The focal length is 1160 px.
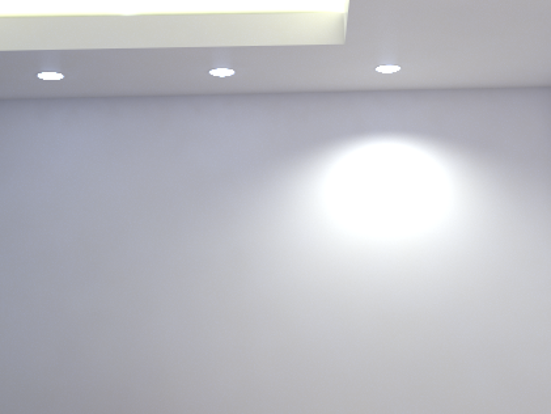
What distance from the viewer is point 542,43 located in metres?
5.38

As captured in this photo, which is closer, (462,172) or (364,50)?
(364,50)

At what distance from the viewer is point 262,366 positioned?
5.94 meters

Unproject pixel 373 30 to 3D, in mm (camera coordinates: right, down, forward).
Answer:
(437, -780, 5157)

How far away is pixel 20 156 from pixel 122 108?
22.4 inches

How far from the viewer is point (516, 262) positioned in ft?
19.7

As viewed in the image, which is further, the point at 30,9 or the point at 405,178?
the point at 405,178

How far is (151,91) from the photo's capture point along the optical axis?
6088mm

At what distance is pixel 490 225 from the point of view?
6.03 meters

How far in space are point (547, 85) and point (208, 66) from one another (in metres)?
1.83

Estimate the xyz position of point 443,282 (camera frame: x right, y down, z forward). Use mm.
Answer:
(872, 392, 5986)

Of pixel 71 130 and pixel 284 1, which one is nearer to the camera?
pixel 284 1

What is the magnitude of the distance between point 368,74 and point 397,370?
1.52 meters

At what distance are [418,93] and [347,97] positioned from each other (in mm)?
377

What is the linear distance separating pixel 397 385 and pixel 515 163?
1.34m

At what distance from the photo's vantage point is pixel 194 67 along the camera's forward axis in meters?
5.68

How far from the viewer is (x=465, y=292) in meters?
5.98

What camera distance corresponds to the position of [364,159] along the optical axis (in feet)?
20.0

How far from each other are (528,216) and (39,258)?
2.52 m

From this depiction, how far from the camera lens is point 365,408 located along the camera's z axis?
5.89 m

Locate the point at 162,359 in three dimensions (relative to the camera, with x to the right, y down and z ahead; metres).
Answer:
(-0.56, 0.77, 5.96)
